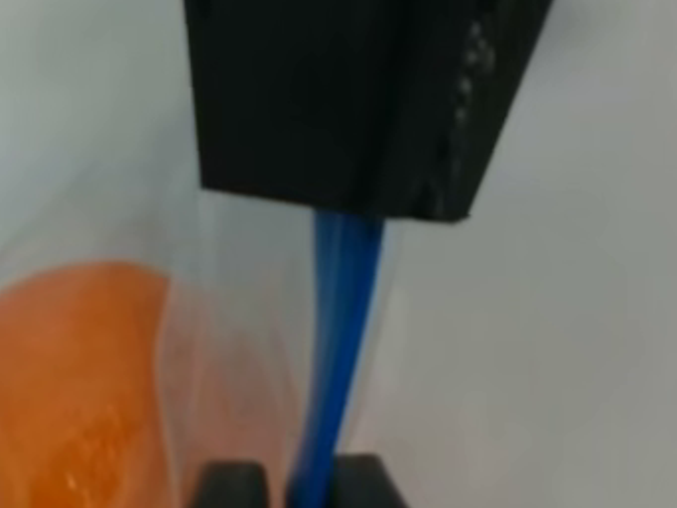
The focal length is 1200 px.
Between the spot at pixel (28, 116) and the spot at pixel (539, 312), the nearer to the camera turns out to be the spot at pixel (539, 312).
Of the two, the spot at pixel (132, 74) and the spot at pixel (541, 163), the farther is the spot at pixel (132, 74).
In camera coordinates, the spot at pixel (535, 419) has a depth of 25 cm.
